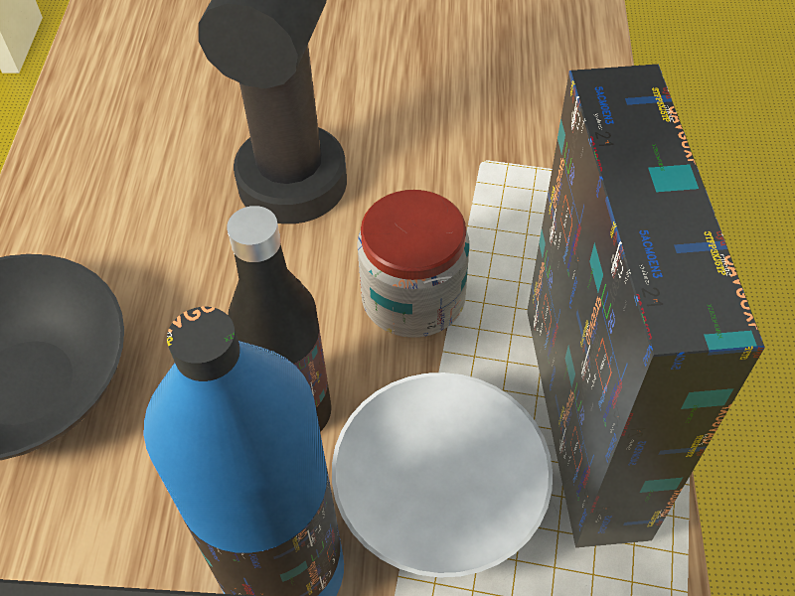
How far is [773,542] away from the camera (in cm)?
152.7

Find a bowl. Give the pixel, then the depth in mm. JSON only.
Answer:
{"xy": [441, 475], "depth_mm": 698}

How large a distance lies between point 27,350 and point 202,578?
256 mm

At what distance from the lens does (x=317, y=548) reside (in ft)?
1.831

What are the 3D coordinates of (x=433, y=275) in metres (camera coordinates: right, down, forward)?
(0.028, -0.017, 0.708)

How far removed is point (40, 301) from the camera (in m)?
0.779

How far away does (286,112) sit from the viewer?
2.500 ft

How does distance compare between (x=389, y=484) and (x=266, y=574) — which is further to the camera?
(x=389, y=484)

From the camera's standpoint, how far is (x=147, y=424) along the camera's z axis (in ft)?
1.524

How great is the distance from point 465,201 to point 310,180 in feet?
0.479

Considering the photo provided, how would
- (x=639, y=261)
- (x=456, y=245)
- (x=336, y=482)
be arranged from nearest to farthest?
(x=639, y=261)
(x=336, y=482)
(x=456, y=245)

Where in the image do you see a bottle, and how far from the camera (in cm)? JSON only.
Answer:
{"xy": [244, 461], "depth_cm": 44.1}

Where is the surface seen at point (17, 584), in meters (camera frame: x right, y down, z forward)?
(-0.079, 0.060, 0.192)

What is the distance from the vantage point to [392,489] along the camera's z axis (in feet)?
2.271

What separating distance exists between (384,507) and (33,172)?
48.7cm

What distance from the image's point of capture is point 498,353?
0.764 meters

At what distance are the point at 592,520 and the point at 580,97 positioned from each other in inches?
11.06

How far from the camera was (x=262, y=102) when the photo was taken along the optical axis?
753 mm

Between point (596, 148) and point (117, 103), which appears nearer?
point (596, 148)
